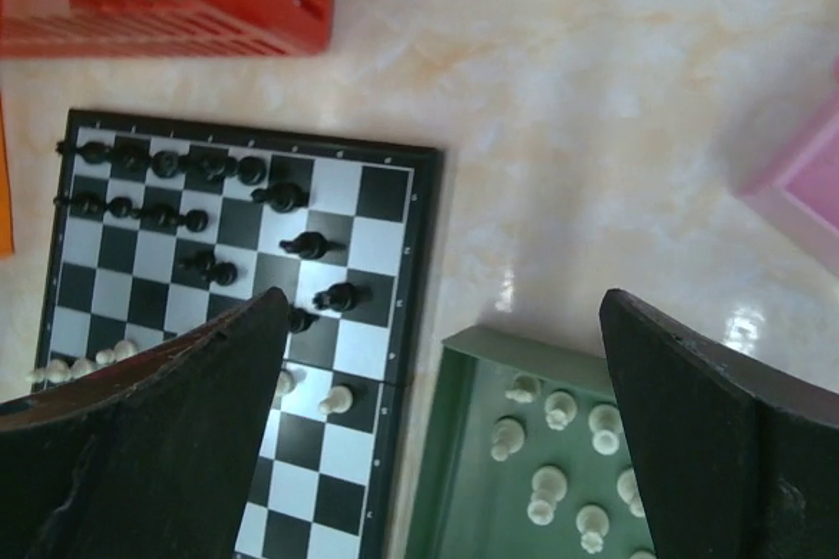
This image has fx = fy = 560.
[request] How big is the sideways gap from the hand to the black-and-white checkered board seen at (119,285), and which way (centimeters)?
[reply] Best guess: 23.0 centimeters left.
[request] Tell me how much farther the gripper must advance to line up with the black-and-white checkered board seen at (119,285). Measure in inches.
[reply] It's 5.3 inches.
